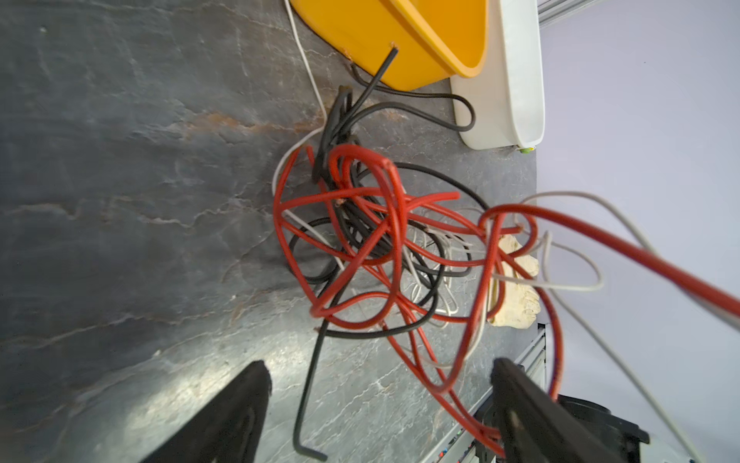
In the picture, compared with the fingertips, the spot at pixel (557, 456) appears lower.
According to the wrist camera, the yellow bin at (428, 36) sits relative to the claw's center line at 0.111 meters up.
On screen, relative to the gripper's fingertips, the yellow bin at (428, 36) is higher.
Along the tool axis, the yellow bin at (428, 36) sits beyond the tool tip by 0.108 meters.
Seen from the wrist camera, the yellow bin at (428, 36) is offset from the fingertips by 0.031 meters right.
